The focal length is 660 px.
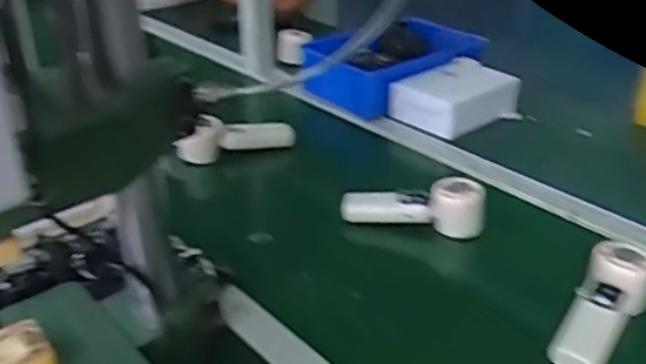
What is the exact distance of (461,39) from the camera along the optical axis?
115.3 centimetres

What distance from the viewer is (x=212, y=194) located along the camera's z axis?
100.5 cm

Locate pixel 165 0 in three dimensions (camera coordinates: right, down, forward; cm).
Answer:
(-38.2, -43.8, 160.2)

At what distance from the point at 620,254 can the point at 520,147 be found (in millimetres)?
374

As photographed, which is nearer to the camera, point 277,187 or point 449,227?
point 449,227

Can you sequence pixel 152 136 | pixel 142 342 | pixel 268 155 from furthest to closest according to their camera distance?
pixel 268 155 > pixel 142 342 > pixel 152 136

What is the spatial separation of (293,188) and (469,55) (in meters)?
0.386

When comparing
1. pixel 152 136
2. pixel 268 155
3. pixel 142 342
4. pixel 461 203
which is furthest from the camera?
pixel 268 155

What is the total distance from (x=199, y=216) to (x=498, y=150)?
469 millimetres

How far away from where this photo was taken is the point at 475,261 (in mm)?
840

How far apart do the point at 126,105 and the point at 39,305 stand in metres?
0.248

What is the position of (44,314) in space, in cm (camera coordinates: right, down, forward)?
(-25.3, 12.0, 60.2)

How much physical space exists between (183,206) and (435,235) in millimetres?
393

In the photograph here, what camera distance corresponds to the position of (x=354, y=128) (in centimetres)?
100.3

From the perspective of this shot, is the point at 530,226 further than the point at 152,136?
Yes

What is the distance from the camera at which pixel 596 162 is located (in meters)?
1.017

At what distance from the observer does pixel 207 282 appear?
64.0 centimetres

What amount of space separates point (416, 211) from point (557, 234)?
185 millimetres

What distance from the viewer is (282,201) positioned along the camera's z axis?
102.0 centimetres

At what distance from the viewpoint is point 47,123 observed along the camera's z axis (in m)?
0.404

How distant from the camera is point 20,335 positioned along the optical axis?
1.732ft

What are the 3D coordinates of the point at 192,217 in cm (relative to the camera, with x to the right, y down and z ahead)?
(-19.8, 5.4, 100.3)

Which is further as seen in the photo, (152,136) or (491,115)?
(491,115)
